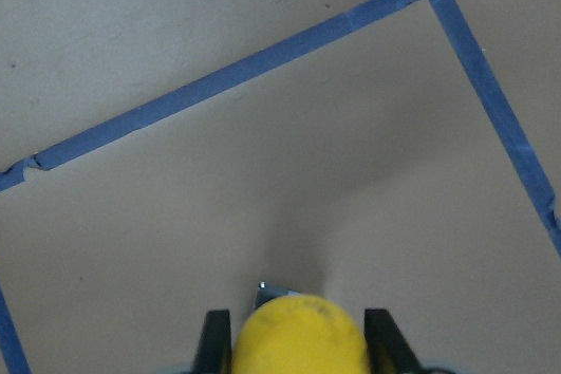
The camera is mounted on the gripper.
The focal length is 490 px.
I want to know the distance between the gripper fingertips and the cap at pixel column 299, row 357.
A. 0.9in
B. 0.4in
B.
